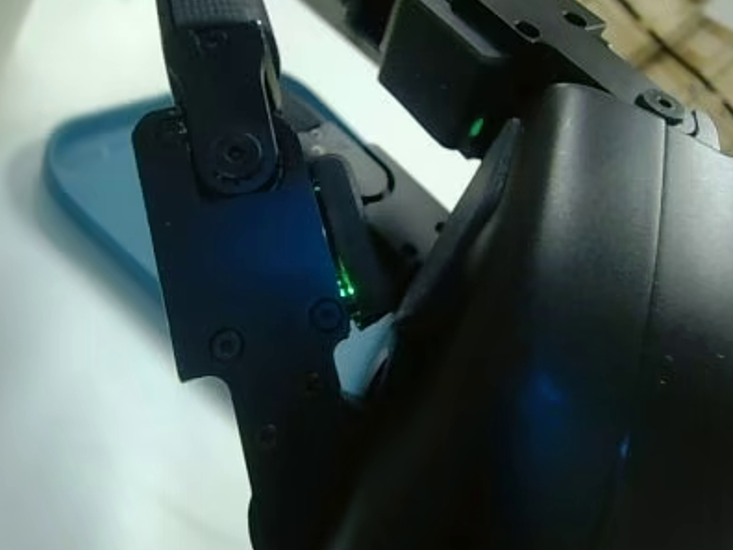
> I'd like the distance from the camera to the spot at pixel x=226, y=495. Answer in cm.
approx. 20.3 centimeters
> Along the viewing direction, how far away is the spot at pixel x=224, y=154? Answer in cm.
approx. 7.6 centimeters
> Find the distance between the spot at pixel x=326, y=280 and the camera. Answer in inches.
approx. 3.0 inches
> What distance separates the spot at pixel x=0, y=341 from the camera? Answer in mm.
approx. 182 millimeters
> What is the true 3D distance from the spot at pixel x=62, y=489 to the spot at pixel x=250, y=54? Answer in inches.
approx. 6.0 inches
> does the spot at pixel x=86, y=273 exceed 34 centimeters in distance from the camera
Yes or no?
no
